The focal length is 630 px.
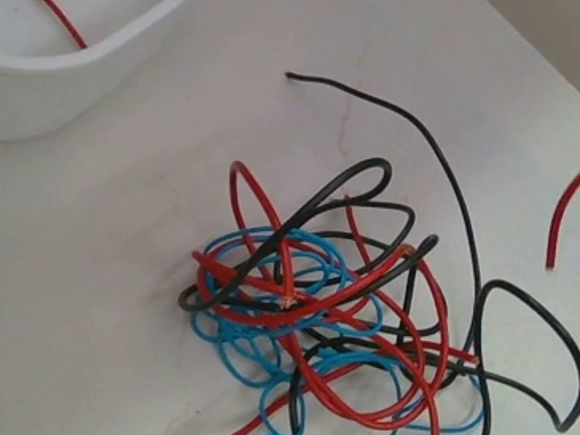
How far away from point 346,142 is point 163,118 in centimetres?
11.0

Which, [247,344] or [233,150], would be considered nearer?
[247,344]

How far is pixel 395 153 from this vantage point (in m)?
0.379

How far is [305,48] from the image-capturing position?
0.392m

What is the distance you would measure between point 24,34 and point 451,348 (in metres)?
0.254

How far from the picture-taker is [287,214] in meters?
0.317

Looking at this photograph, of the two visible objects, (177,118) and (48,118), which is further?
(177,118)

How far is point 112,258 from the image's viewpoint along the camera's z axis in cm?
26.2

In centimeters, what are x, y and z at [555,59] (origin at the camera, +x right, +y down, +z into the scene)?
(25.4, -15.1, 59.4)

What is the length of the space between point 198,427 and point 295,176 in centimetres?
14.2

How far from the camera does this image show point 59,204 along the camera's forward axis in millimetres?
264

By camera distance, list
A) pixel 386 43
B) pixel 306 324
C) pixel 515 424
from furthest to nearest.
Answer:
pixel 386 43, pixel 515 424, pixel 306 324

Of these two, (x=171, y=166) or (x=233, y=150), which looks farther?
(x=233, y=150)

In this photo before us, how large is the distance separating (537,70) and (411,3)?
0.402ft

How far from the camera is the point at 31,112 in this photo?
0.245m

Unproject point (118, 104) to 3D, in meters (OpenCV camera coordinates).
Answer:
(-0.084, -0.056, 0.305)

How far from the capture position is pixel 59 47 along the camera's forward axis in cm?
30.4

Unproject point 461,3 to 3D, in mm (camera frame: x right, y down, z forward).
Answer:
(143, -179, 517)

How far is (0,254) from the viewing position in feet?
0.795

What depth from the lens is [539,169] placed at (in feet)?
1.439

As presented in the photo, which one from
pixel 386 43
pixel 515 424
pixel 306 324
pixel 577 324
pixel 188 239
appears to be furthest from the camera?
pixel 386 43

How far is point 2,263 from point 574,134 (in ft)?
1.384

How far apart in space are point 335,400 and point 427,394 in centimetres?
3.9
